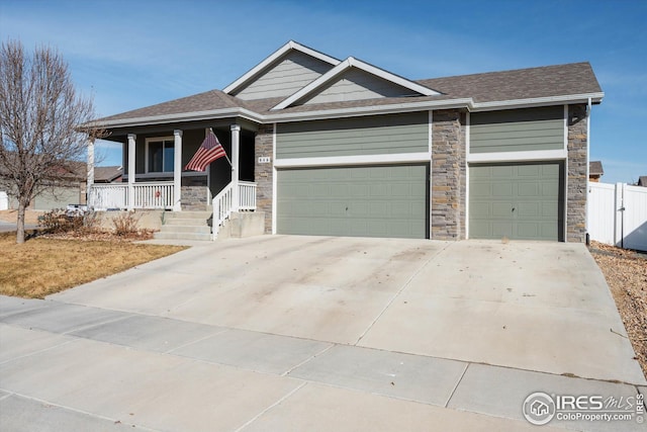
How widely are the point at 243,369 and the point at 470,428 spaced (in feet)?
7.96

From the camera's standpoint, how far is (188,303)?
7.81m

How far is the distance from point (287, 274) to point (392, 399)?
510 cm

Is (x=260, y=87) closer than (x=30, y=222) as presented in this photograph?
Yes

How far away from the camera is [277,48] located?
697 inches

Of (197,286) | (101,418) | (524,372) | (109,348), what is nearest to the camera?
(101,418)

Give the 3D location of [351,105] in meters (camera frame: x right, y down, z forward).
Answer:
(0.84, -3.31, 13.96)

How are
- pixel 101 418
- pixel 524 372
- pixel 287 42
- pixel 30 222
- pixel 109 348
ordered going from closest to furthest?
pixel 101 418, pixel 524 372, pixel 109 348, pixel 287 42, pixel 30 222

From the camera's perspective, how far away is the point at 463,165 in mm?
13250

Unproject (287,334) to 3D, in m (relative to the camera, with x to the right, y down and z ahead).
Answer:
(-0.48, 1.60, 6.28)

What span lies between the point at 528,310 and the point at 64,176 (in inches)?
597

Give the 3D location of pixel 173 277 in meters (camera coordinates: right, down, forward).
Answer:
(-3.03, 1.25, 9.38)

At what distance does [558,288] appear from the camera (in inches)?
298

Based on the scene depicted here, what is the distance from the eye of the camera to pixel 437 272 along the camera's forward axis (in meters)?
8.91

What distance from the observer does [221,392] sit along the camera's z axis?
4422 mm

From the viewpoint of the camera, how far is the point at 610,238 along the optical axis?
522 inches

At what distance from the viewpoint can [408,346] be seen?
5.67 metres

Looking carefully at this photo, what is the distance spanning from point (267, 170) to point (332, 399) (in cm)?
1146

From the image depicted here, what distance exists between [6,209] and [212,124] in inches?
1318

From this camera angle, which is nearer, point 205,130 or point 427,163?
point 427,163

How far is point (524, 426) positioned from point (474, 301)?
3493 mm

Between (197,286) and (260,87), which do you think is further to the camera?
(260,87)

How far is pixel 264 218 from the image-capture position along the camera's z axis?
15.1 metres
